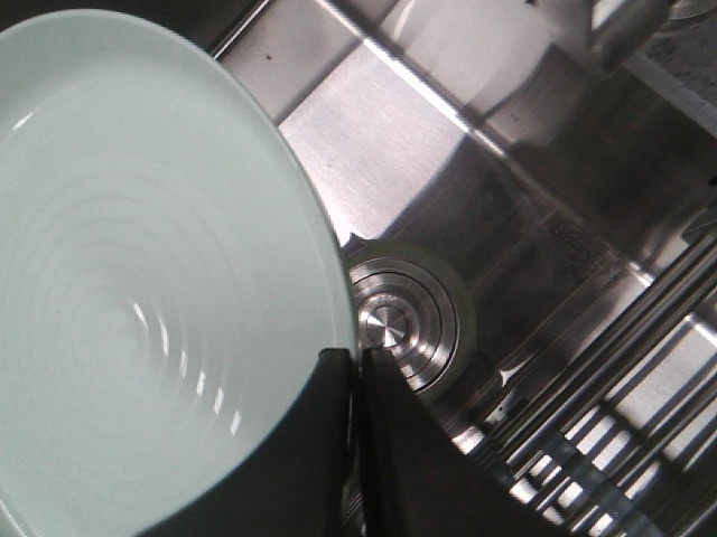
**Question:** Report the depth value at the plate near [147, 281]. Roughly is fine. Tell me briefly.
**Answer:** That's 0.15 m.

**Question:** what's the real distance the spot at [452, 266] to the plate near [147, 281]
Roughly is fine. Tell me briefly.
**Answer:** approx 0.32 m

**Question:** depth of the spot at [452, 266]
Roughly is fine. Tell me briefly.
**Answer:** That's 0.44 m.

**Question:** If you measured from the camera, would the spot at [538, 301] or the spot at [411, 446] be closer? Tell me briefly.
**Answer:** Looks like the spot at [411, 446].

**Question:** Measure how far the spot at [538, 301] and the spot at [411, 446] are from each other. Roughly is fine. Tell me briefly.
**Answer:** Straight line: 0.36 m.

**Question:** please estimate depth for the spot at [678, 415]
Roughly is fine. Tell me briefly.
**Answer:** Estimated at 0.38 m.

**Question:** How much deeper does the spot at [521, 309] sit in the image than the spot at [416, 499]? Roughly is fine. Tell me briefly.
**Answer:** The spot at [521, 309] sits 0.36 m further back.

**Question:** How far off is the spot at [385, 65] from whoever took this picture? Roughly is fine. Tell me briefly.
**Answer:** Its depth is about 0.47 m.

